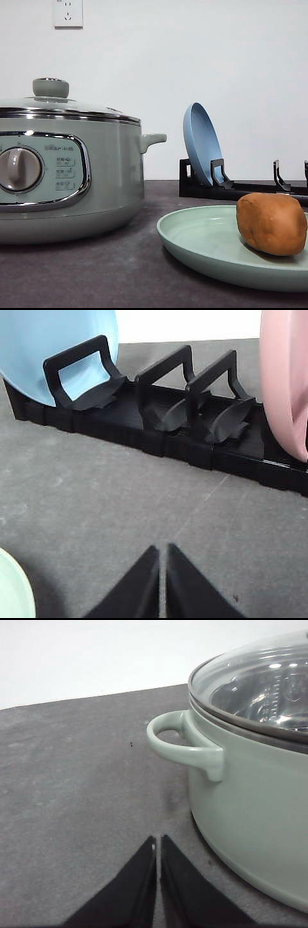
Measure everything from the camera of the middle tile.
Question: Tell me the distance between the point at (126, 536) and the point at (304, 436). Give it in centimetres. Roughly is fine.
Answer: 16 cm or so.

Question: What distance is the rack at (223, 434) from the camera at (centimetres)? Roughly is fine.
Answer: 38 cm, roughly.

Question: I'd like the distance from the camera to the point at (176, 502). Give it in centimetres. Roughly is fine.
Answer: 33 cm.

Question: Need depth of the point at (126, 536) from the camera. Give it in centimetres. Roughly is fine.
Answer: Maybe 30 cm.

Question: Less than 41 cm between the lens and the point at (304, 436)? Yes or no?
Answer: yes

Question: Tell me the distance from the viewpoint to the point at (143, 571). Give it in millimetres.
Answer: The point at (143, 571) sits about 105 mm away.

